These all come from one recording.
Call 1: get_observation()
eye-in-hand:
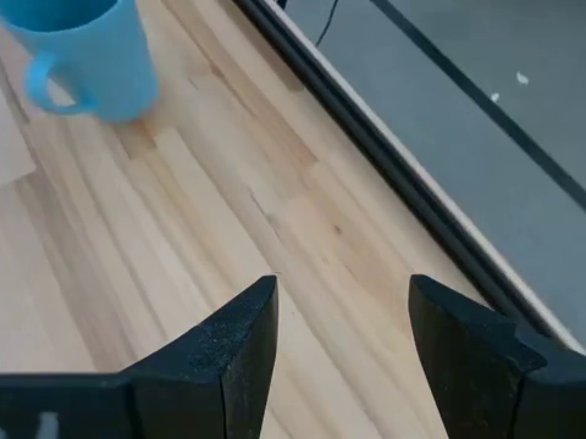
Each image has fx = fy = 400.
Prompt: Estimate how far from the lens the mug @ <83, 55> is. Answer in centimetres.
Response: 27.4 cm.

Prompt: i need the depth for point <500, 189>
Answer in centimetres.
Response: 138.1 cm.

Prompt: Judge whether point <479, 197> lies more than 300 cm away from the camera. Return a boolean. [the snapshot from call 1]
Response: False

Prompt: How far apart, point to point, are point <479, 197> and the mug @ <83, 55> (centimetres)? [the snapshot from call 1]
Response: 135.2 cm.

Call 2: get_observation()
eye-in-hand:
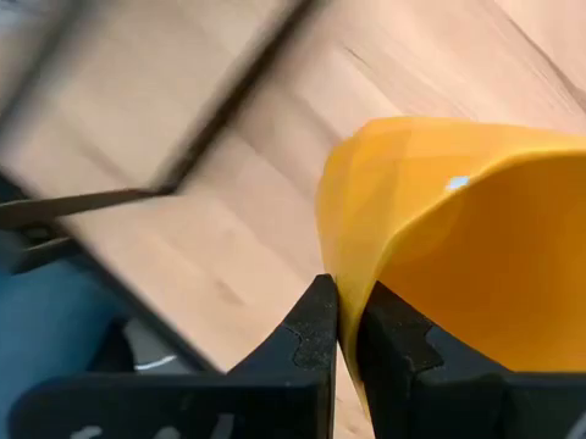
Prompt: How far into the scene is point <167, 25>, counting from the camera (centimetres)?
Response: 25.5 cm.

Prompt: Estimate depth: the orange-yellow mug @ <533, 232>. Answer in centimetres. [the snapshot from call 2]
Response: 13.0 cm.

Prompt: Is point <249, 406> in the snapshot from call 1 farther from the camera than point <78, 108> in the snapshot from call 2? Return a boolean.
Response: False

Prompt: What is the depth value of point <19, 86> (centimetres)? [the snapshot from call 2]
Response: 32.1 cm.

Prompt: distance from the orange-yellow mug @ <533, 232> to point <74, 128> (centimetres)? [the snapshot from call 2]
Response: 31.7 cm.

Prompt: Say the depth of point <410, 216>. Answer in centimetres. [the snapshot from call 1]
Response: 34.9 cm.

